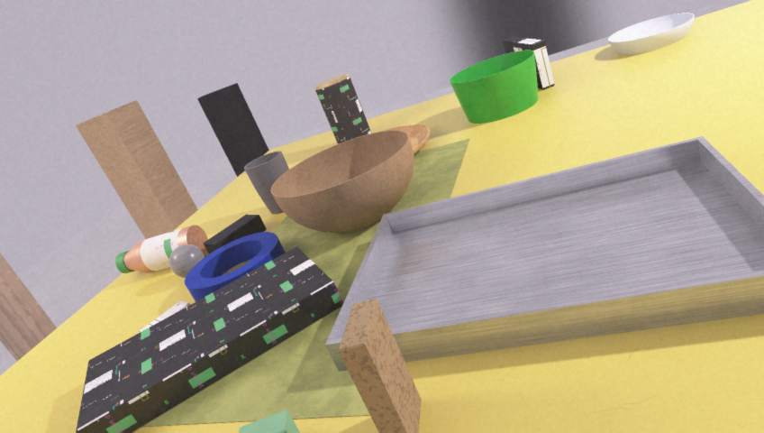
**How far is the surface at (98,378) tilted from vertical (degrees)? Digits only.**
90

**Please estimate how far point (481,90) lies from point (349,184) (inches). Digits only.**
12.6

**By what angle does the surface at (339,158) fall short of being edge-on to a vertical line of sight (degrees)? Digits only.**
9

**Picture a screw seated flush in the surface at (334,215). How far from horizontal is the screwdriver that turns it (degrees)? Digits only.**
23

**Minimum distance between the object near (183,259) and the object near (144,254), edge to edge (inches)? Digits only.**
0.4

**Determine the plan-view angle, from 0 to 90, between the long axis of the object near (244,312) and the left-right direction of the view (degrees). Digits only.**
27

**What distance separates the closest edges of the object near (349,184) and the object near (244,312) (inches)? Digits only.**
1.3

